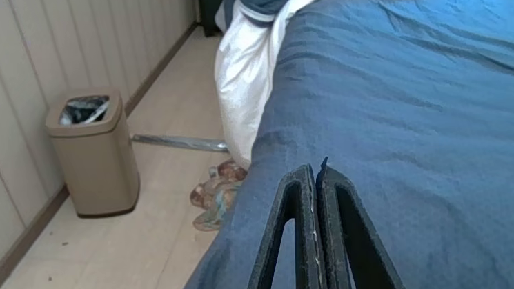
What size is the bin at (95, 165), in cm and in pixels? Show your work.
Real size ≈ 29.7 cm
Endpoints: (78, 90), (107, 215)
Size in the image = √((107 - 78)² + (215 - 90)²) = 128 px
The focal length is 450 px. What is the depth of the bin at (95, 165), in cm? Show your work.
Depth = focal length · real size / size in the image = 450 · 29.7 / 128 = 104.4 cm
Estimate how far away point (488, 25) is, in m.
0.704
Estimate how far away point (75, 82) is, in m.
1.127
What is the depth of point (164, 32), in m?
1.635
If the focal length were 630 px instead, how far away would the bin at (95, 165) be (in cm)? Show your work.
Depth = focal length · real size / size in the image = 630 · 29.7 / 128 = 146.2 cm
